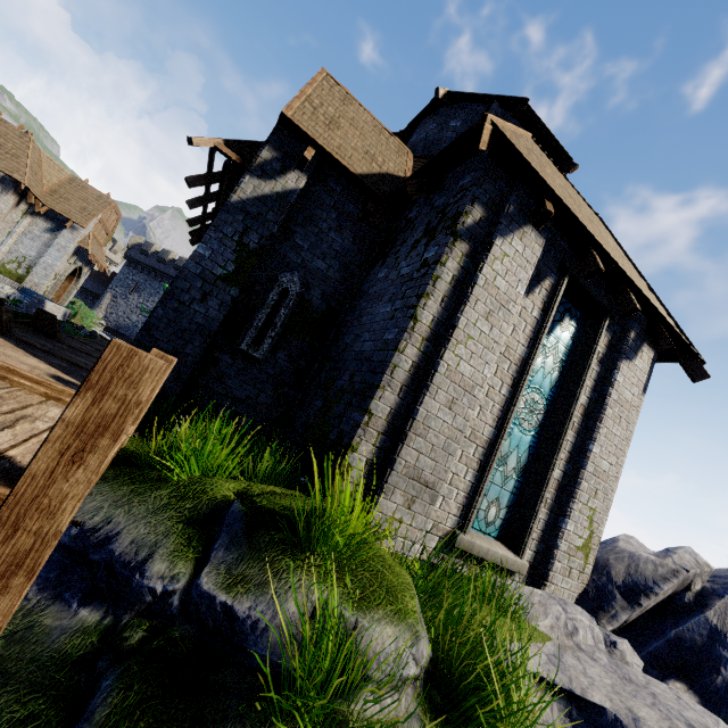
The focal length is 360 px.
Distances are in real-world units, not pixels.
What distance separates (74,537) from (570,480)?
23.9ft

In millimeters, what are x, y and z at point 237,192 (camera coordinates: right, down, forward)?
(-2361, -3187, 6777)

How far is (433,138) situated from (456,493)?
10.6m

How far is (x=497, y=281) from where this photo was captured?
5633mm

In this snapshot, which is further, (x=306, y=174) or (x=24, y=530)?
(x=306, y=174)

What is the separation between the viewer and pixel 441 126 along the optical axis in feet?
37.1

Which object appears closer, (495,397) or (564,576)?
(495,397)

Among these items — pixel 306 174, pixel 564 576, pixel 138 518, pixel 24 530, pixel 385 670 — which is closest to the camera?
pixel 24 530

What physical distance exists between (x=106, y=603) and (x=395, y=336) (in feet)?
13.7

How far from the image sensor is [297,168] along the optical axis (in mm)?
6969

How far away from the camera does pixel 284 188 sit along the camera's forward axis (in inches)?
282

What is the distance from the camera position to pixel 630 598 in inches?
268

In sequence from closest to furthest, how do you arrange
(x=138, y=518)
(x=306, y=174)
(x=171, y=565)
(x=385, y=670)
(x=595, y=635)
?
1. (x=385, y=670)
2. (x=171, y=565)
3. (x=138, y=518)
4. (x=595, y=635)
5. (x=306, y=174)

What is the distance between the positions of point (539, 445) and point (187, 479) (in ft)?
19.1

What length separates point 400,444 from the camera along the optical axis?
16.2 feet

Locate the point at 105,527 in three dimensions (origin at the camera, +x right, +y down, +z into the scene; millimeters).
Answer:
(-2262, 1427, 3182)

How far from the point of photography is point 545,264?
6.41 m

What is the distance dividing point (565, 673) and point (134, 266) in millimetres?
55336

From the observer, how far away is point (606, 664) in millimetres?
4723

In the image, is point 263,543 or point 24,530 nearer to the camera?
point 24,530

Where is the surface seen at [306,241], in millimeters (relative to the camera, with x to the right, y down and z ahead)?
(-1198, -2550, 7590)

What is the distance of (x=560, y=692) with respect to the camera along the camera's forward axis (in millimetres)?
3975

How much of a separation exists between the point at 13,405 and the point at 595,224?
395 inches
